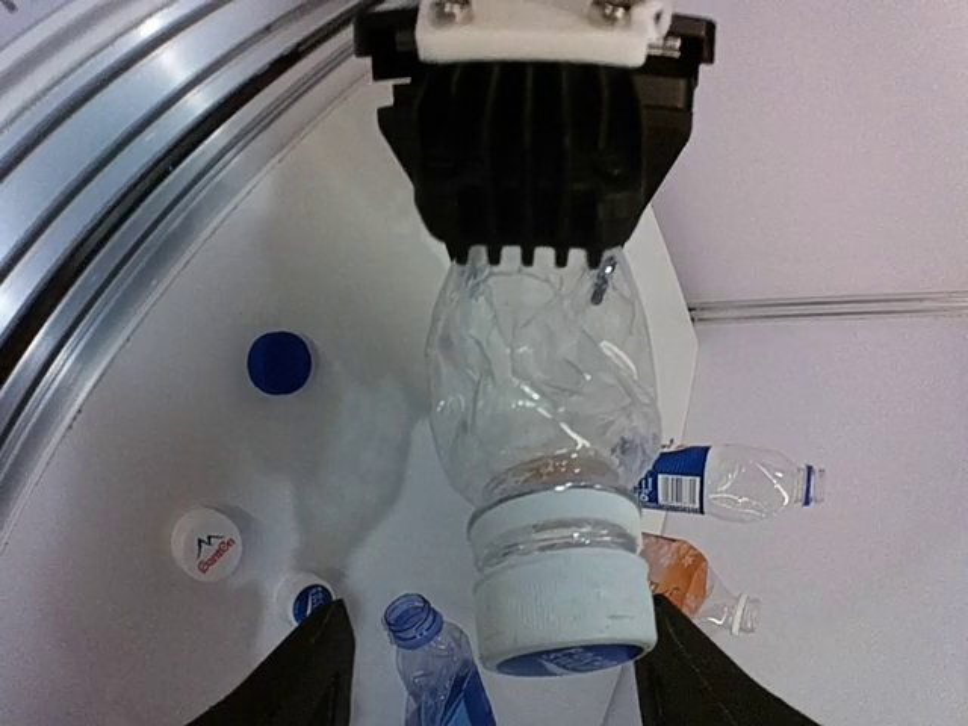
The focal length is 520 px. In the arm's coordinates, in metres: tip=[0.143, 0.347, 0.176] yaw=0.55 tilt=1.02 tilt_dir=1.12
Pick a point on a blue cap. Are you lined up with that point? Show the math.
Blue cap: pixel (280, 356)
Going straight down, the gripper lands at: (180, 500)
Gap right in the image ~ 0.050 m
Gap up in the image ~ 0.063 m
Image right, in the arm's axes = (cos(yaw), sin(yaw)) = (cos(0.55), sin(0.55)) = (0.853, 0.523)
Image up, in the arm's axes = (-sin(yaw), cos(yaw)) = (-0.523, 0.853)
Move = gap right * image right + gap up * image up = 0.050 * (0.853, 0.523) + 0.063 * (-0.523, 0.853) = (0.010, 0.080) m
Goal = tip + move = (0.143, 0.347) + (0.010, 0.080) = (0.153, 0.427) m
Distance to move = sqrt(0.010**2 + 0.080**2) = 0.081 m
Lined up (within 0.02 m)? 0.081 >= 0.02, so no
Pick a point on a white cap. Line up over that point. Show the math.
White cap: pixel (206, 540)
Going straight down, the gripper lands at: (180, 500)
Gap right in the image ~ 0.006 m
Gap up in the image ~ -0.018 m
Image right, in the arm's axes = (cos(yaw), sin(yaw)) = (cos(0.55), sin(0.55)) = (0.853, 0.523)
Image up, in the arm's axes = (-sin(yaw), cos(yaw)) = (-0.523, 0.853)
Move = gap right * image right + gap up * image up = 0.006 * (0.853, 0.523) + (-0.018) * (-0.523, 0.853) = (0.015, -0.012) m
Goal = tip + move = (0.143, 0.347) + (0.015, -0.012) = (0.158, 0.335) m
Distance to move = sqrt(0.015**2 + (-0.012)**2) = 0.019 m
Already lined up (within 0.02 m)? 0.019 < 0.02, so yes
